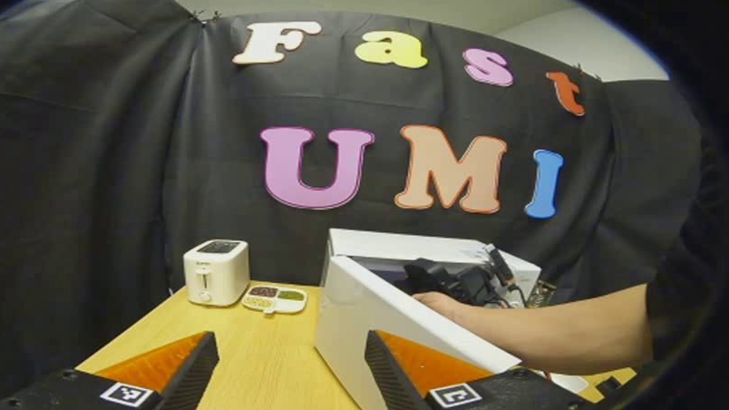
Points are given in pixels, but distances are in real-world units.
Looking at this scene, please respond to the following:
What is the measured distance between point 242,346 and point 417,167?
2.203 feet

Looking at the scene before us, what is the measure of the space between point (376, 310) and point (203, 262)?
42.4 cm

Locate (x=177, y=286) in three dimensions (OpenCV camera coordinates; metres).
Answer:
(-0.600, 0.300, 0.764)

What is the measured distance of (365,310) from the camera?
1.082ft

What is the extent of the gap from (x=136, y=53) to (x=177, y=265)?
2.485 feet

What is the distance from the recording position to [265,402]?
30.6 cm

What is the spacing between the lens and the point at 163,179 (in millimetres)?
708

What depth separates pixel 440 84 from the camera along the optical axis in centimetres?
80.2

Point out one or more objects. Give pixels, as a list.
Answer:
- bare forearm (568, 335)

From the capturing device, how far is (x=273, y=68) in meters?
0.750

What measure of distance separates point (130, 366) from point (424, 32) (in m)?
1.058

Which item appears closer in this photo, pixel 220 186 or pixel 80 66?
pixel 80 66

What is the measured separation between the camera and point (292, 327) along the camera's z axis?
56.5 centimetres

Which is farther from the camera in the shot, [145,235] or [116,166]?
[145,235]

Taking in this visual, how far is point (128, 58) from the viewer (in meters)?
0.483

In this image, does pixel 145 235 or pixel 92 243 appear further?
pixel 145 235

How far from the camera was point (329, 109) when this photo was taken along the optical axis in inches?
30.61

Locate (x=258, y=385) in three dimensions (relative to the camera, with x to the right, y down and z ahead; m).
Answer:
(-0.146, 0.315, 0.343)
